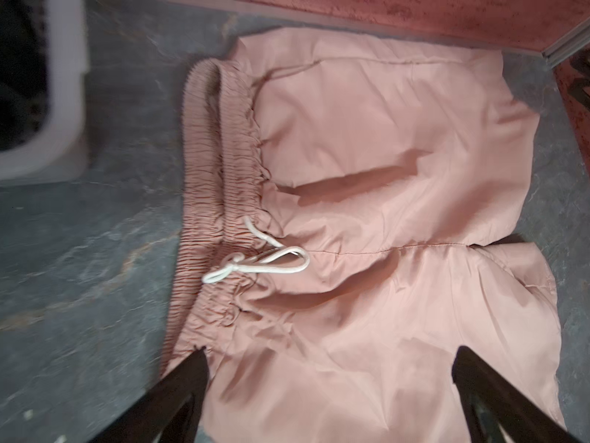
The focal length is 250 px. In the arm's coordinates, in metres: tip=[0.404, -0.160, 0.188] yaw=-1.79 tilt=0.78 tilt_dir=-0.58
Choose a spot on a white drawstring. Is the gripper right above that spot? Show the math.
White drawstring: pixel (234, 262)
Where the gripper would land: (274, 320)
Gap right in the picture ~ -0.039 m
Gap up in the picture ~ 0.049 m
Picture right, in the arm's axes = (cos(yaw), sin(yaw)) = (cos(-1.79), sin(-1.79)) = (-0.217, -0.976)
Picture up, in the arm's axes = (-sin(yaw), cos(yaw)) = (0.976, -0.217)
Move = gap right * picture right + gap up * picture up = -0.039 * (-0.217, -0.976) + 0.049 * (0.976, -0.217) = (0.056, 0.027) m
Goal = tip + move = (0.404, -0.160) + (0.056, 0.027) = (0.460, -0.133) m
Distance to move = sqrt(0.056**2 + 0.027**2) = 0.062 m
Lined up (within 0.02 m)? 0.062 >= 0.02, so no
